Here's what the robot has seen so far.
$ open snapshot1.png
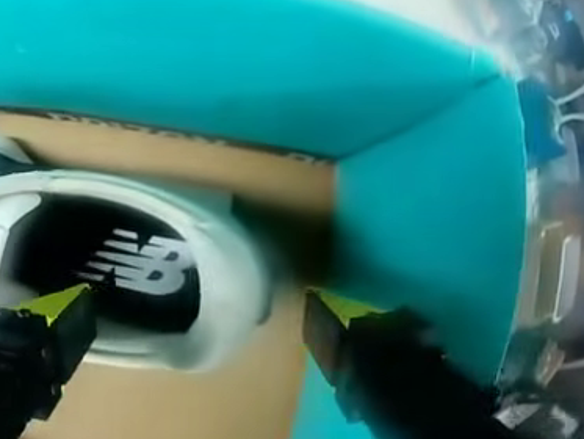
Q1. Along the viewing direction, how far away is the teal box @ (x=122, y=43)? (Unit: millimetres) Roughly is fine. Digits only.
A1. 82

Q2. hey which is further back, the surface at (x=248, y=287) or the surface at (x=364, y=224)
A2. surface at (x=364, y=224)

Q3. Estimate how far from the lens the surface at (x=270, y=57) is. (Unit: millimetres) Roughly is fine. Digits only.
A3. 93

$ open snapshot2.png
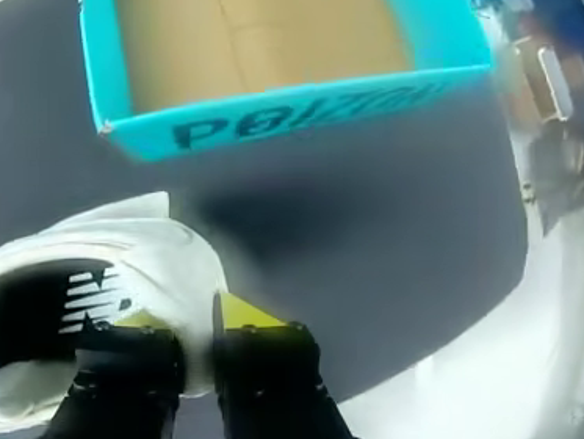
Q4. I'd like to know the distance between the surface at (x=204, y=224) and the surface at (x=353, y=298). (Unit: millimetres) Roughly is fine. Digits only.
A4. 215

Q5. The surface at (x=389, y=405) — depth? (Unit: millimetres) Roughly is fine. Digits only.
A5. 1323

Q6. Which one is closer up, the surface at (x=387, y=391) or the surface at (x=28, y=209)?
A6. surface at (x=28, y=209)

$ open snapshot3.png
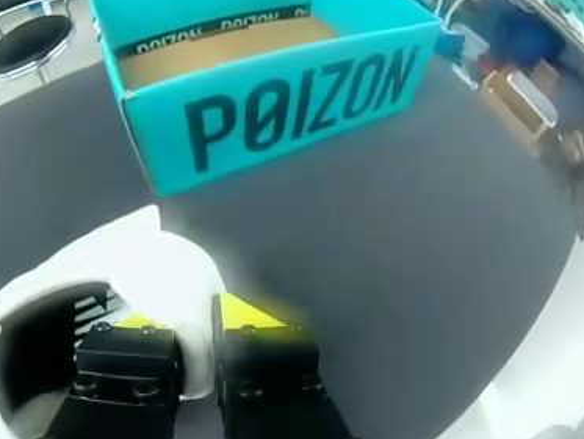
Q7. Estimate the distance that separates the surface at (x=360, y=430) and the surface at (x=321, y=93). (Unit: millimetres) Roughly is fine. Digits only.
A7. 353

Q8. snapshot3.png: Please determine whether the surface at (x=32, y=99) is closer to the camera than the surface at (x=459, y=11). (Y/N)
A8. Y

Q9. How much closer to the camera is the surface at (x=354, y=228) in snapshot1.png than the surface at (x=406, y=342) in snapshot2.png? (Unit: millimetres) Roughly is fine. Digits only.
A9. 263

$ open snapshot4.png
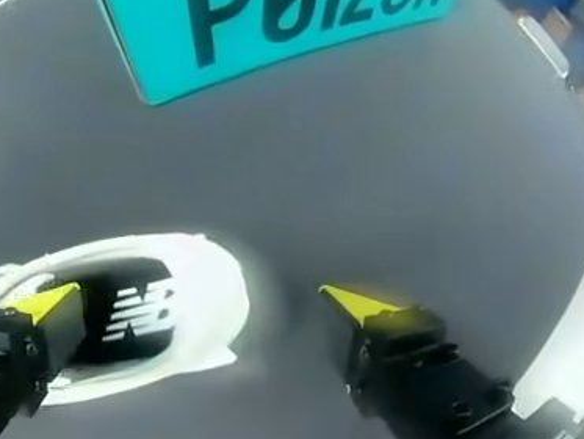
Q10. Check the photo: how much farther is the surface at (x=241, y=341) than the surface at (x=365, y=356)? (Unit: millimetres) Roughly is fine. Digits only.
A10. 136

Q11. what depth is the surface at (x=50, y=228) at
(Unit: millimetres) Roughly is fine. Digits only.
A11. 208

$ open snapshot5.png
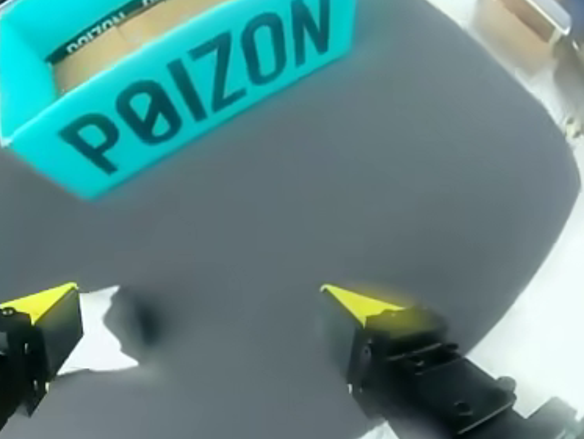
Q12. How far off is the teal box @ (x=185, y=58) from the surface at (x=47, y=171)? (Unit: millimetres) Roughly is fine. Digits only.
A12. 184

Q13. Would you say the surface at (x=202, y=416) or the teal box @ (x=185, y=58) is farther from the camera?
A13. surface at (x=202, y=416)

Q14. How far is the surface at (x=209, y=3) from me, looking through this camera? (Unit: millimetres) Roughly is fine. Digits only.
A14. 427

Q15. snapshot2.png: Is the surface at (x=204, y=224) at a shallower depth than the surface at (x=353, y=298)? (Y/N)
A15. Y

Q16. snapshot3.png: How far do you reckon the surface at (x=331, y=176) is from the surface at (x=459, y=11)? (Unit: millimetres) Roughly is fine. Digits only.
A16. 2414

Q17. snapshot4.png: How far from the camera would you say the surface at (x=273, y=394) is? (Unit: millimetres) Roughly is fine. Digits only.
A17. 211

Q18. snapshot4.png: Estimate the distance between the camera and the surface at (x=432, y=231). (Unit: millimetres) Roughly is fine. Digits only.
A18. 264

